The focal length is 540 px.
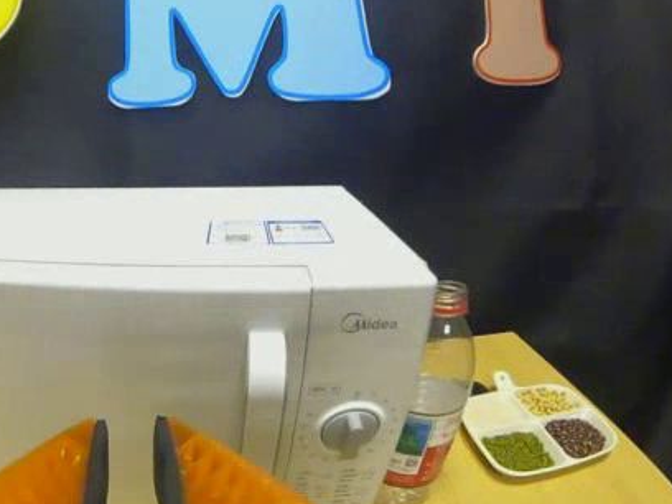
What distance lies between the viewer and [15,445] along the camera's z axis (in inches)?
11.94

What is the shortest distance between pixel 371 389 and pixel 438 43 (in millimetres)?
505

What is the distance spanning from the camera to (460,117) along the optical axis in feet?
2.17

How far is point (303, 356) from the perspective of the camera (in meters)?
0.31

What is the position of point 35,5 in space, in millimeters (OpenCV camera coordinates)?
(-360, -367, 544)

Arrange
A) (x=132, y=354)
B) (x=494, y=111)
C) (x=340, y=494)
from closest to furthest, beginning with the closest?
1. (x=132, y=354)
2. (x=340, y=494)
3. (x=494, y=111)

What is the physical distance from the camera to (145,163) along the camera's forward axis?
628 mm

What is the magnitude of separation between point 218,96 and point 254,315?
42.2cm

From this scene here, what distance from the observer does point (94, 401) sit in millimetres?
294

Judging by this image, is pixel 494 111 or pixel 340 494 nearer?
pixel 340 494

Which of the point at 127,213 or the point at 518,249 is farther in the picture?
the point at 518,249

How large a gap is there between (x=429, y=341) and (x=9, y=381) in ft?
0.89

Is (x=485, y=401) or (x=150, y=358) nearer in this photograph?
(x=150, y=358)

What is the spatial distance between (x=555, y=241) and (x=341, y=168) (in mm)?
330

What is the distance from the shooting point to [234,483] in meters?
0.11

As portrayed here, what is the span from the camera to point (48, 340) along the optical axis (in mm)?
275

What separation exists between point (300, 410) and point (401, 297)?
101 millimetres

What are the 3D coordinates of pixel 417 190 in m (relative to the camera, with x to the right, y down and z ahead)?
(0.106, -0.086, 0.682)

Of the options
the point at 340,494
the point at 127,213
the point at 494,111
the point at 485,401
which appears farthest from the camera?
the point at 494,111

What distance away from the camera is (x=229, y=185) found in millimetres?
648

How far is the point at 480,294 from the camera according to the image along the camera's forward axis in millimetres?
733

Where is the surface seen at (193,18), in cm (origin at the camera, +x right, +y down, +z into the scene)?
(-15.4, -32.3, 58.1)

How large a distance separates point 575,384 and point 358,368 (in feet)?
2.06
